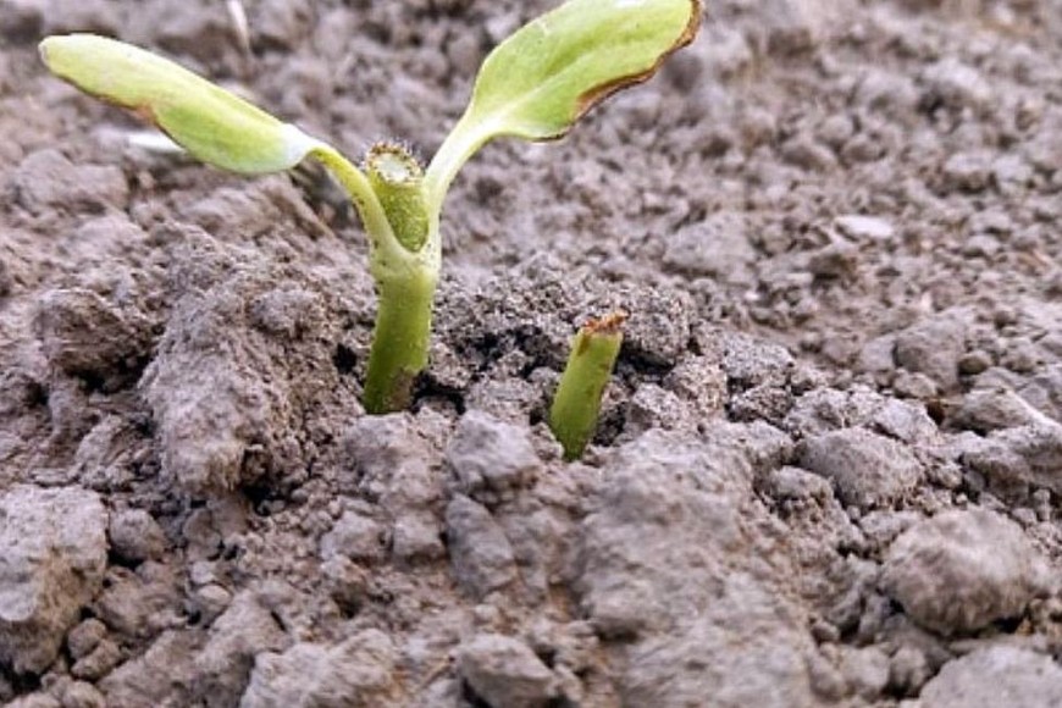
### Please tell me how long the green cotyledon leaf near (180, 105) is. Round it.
3 cm

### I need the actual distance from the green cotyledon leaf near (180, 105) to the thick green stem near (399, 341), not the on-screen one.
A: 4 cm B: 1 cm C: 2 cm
A

